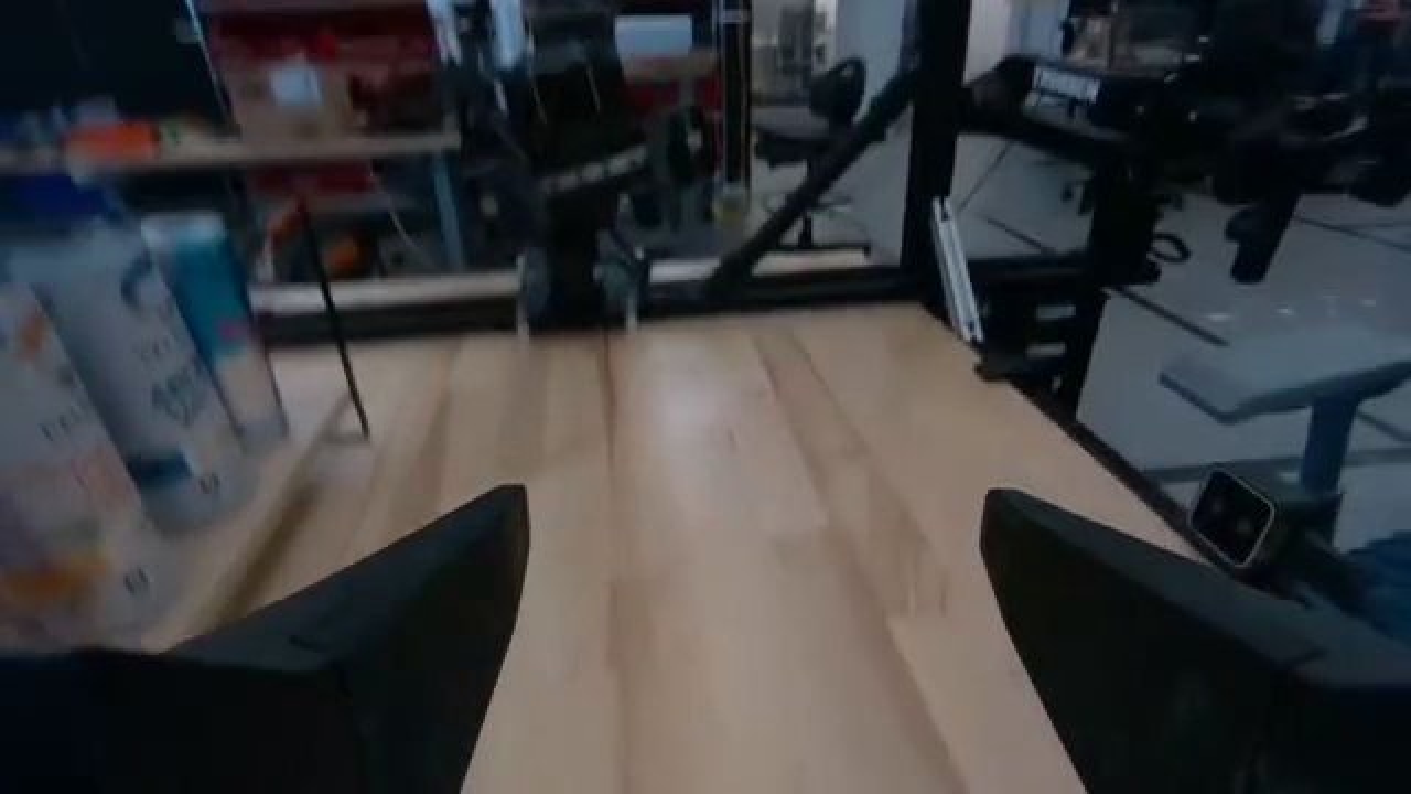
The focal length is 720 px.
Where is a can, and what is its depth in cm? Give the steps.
Pixel: (188, 241)
Endpoints: (176, 214), (282, 439)
Apparent size = sqrt((282 - 176)**2 + (439 - 214)**2) = 249 px
True size ~ 14.4 cm
Distance = focal length * true size / apparent size = 720 * 14.4 / 249 = 41.6 cm
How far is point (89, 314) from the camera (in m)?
0.311
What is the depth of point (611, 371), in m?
0.637
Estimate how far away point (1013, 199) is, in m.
3.710
